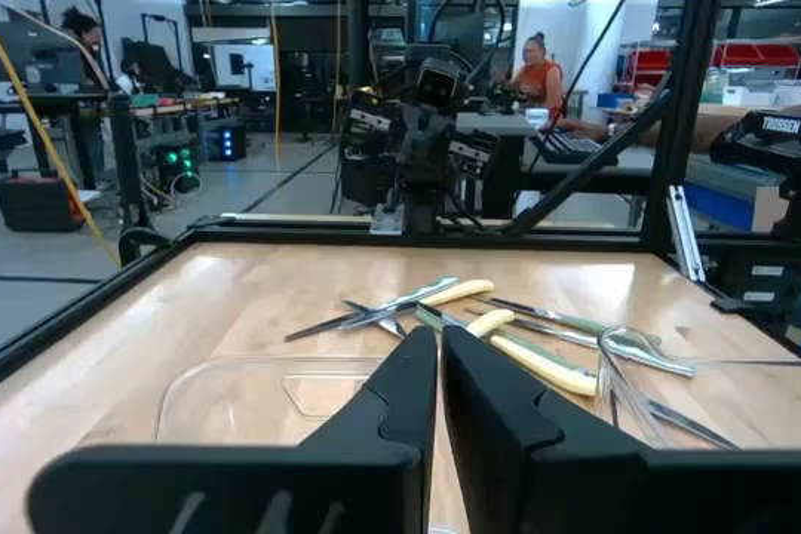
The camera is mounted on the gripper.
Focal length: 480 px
Query: From the camera's view, to which side is the gripper displaced from the yellow handle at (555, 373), left or right?
Result: Left.
Query: Sorting the image centre and the yellow handle by x ascending, which comes first, the object or the centre?
Result: The centre.
